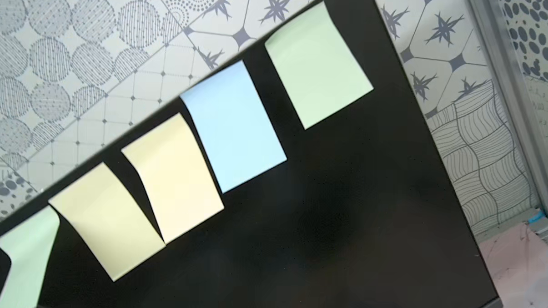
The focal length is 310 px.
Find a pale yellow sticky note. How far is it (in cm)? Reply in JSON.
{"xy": [164, 155], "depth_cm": 23.4}
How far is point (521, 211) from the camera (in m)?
0.616
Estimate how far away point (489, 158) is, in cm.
57.1
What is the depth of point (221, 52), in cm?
49.4
